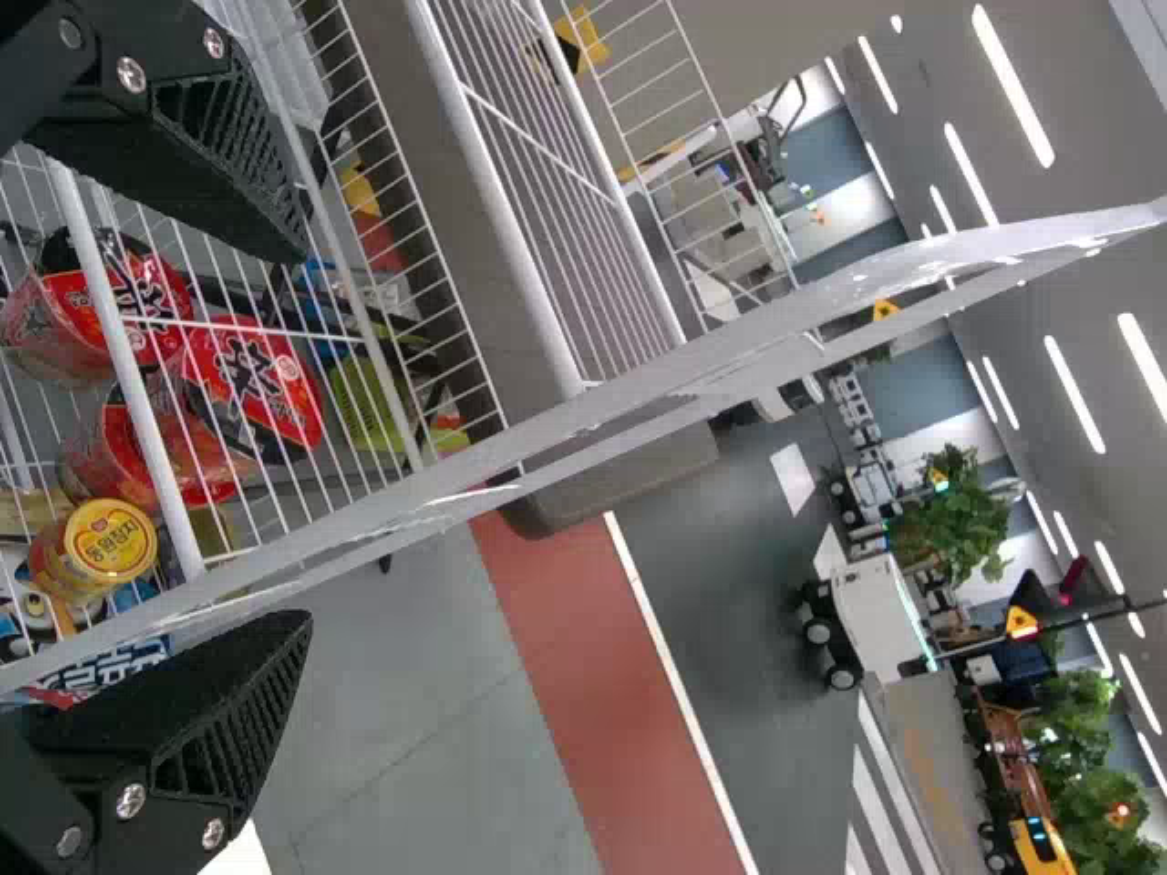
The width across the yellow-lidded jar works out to 7 cm.
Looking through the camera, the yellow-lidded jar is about 59 cm away.
